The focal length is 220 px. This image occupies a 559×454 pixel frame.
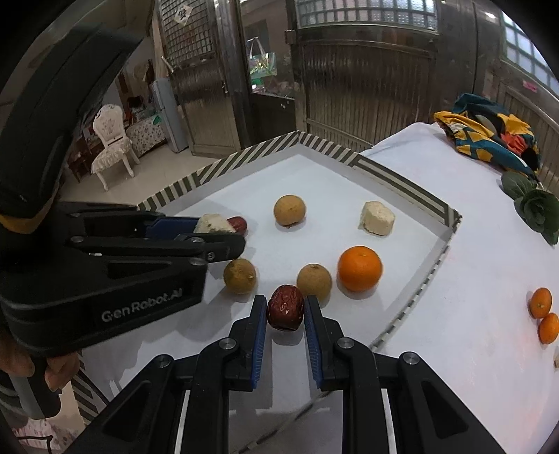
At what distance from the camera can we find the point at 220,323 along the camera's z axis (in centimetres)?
14.1

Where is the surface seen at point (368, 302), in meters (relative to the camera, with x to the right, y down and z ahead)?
(0.062, 0.039, 0.141)

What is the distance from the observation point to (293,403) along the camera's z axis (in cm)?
10.4

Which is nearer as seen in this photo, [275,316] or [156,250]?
[156,250]

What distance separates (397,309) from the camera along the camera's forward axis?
13.5 cm

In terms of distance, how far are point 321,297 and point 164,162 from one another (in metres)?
2.732

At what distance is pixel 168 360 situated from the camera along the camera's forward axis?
0.220ft

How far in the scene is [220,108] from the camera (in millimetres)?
1513

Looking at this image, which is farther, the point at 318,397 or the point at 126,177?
the point at 126,177

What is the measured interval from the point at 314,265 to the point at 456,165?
345 millimetres

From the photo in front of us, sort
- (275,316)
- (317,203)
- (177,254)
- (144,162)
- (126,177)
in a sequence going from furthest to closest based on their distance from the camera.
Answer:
1. (144,162)
2. (126,177)
3. (317,203)
4. (275,316)
5. (177,254)

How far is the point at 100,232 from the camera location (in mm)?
96

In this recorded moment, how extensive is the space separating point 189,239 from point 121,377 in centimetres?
13.2

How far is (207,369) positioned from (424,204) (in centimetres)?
21.1

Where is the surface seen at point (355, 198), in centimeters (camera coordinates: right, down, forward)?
(7.7, -5.2, 21.2)

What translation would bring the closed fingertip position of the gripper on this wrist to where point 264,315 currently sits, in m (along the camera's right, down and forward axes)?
(-0.010, -0.002, -0.021)

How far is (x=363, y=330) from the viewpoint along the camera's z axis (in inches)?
5.07

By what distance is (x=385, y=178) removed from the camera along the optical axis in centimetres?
19.4

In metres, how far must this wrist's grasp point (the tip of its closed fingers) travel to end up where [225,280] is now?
0.044

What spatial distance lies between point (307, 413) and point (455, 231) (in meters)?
0.170

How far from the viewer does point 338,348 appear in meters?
0.074

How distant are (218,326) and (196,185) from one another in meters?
0.153

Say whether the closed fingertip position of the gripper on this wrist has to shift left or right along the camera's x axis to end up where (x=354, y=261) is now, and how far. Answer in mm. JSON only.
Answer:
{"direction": "right", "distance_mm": 46}

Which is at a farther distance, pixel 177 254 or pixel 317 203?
pixel 317 203

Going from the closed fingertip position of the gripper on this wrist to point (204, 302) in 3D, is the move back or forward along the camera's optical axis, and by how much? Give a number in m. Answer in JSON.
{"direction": "forward", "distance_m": 0.023}

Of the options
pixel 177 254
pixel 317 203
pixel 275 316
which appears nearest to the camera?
pixel 177 254

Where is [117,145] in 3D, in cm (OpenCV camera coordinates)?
(-199.5, -125.7, 183.8)
